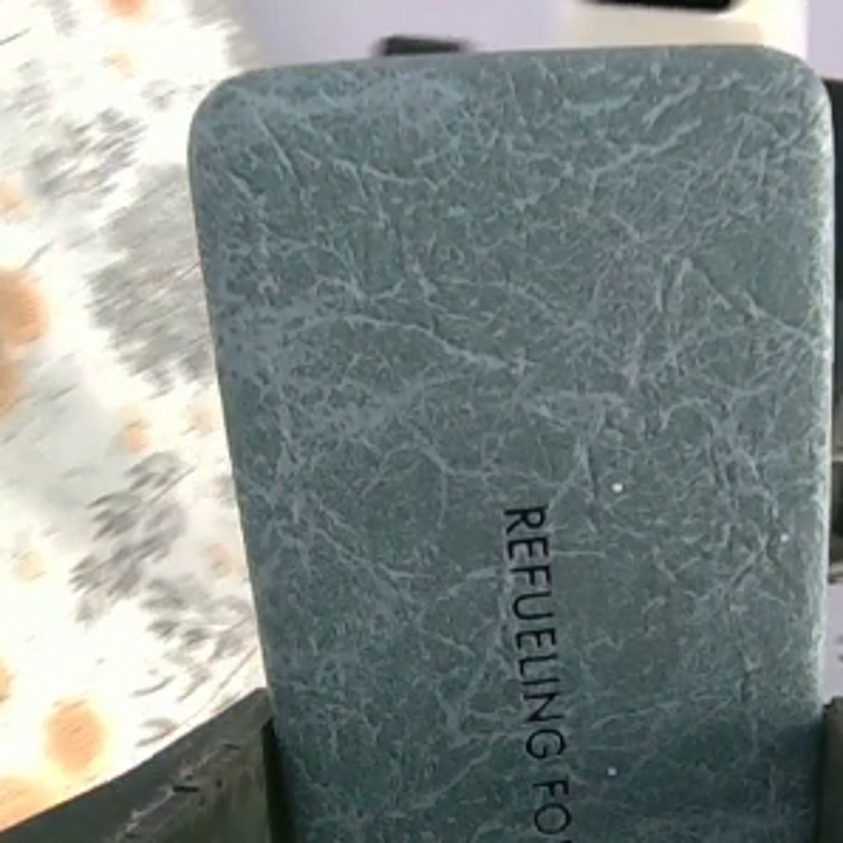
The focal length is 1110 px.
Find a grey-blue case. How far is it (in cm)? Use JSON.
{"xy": [519, 284], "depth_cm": 11.3}
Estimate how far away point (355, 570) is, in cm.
12.1
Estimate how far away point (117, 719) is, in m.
0.40
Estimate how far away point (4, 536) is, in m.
0.38
